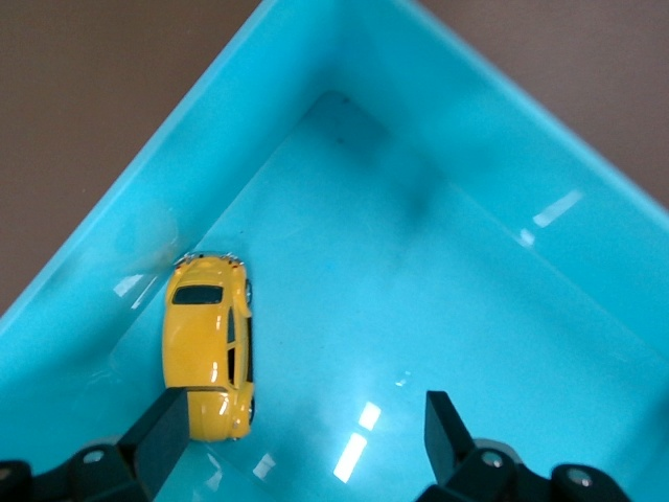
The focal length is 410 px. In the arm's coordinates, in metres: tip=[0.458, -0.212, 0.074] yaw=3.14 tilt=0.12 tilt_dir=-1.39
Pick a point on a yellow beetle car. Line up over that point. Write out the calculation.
Yellow beetle car: pixel (207, 360)
Spot straight below the gripper: (321, 350)
Gap right in the image ≈ -0.061 m
Gap up in the image ≈ 0.002 m
Image right, in the arm's axes = (cos(yaw), sin(yaw)) = (cos(3.14), sin(3.14)) = (-1.000, 0.002)
Image up, in the arm's axes = (-sin(yaw), cos(yaw)) = (-0.002, -1.000)
Move = gap right · image right + gap up · image up = -0.061 · (-1.000, 0.002) + 0.002 · (-0.002, -1.000) = (0.061, -0.002) m
Target = tip + move = (0.458, -0.212) + (0.061, -0.002) = (0.519, -0.214) m
Distance to move = √(0.061² + (-0.002)²) = 0.061 m
Lined up before moving (within 0.02 m)? 0.061 ≥ 0.02, so no
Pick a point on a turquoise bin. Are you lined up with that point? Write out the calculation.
Turquoise bin: pixel (433, 237)
Spot straight below the gripper: (321, 350)
Gap right in the image ≈ 0.069 m
Gap up in the image ≈ 0.067 m
Image right, in the arm's axes = (cos(yaw), sin(yaw)) = (cos(3.14), sin(3.14)) = (-1.000, 0.002)
Image up, in the arm's axes = (-sin(yaw), cos(yaw)) = (-0.002, -1.000)
Move = gap right · image right + gap up · image up = 0.069 · (-1.000, 0.002) + 0.067 · (-0.002, -1.000) = (-0.069, -0.067) m
Target = tip + move = (0.458, -0.212) + (-0.069, -0.067) = (0.389, -0.279) m
Distance to move = √((-0.069)² + (-0.067)²) = 0.096 m
Lined up (within 0.02 m)? 0.096 ≥ 0.02, so no
